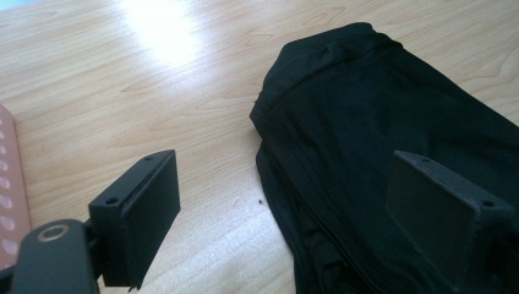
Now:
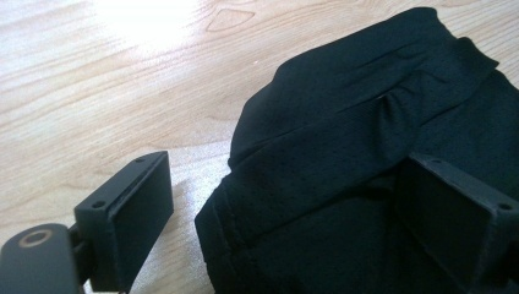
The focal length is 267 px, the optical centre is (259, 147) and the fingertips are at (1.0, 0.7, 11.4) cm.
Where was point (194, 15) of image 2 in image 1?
[238, 38]
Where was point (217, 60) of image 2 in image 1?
[253, 59]
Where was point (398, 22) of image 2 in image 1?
[346, 28]
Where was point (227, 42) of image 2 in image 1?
[257, 50]
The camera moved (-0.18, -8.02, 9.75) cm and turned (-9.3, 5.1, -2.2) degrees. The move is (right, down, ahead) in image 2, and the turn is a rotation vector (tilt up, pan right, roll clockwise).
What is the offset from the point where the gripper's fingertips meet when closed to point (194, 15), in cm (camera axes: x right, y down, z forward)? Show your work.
In image 1: (238, 38)
Lens distortion: small
Without the rotation = (238, 38) rotated by (9.3, -5.1, 2.2) degrees = (216, -20)
Disparity in y = -20 − 15 = -35 px
Pixels from centre = -20 − 147 = -167 px
Depth = (focal length × move down − pixels from centre × move ahead) ÷ disparity = (267 × (-8.02) − (-167) × 9.75) ÷ (-35) = (-2141.34 − (-1628.25)) ÷ (-35) = -513.09 ÷ (-35) = 14.7 cm
Right of the camera = (x − centre x) × depth ÷ focal length = (194 − 259) × 14.7 ÷ 267 = -3.6 cm
Down from the camera = (y − centre y) × depth ÷ focal length = (15 − 147) × 14.7 ÷ 267 = -7.3 cm
From the fingertips = (right, down, depth) − fingertips = (-3.6, -7.3, 14.7) − (1.0, 0.7, 11.4) = (-4.6, -8.0, 3.3) cm
Between the fingers? no
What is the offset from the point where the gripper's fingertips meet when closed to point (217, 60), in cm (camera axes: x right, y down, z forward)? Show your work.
In image 1: (253, 59)
Lens distortion: small
Without the rotation = (253, 59) rotated by (9.3, -5.1, 2.2) degrees = (232, 6)
Disparity in y = 6 − 60 = -54 px
Pixels from centre = 6 − 147 = -141 px
Depth = (focal length × move down − pixels from centre × move ahead) ÷ disparity = (267 × (-8.02) − (-141) × 9.75) ÷ (-54) = (-2141.34 − (-1374.75)) ÷ (-54) = -766.59 ÷ (-54) = 14.2 cm
Right of the camera = (x − centre x) × depth ÷ focal length = (217 − 259) × 14.2 ÷ 267 = -2.2 cm
Down from the camera = (y − centre y) × depth ÷ focal length = (60 − 147) × 14.2 ÷ 267 = -4.6 cm
From the fingertips = (right, down, depth) − fingertips = (-2.2, -4.6, 14.2) − (1.0, 0.7, 11.4) = (-3.2, -5.3, 2.8) cm
Between the fingers? no
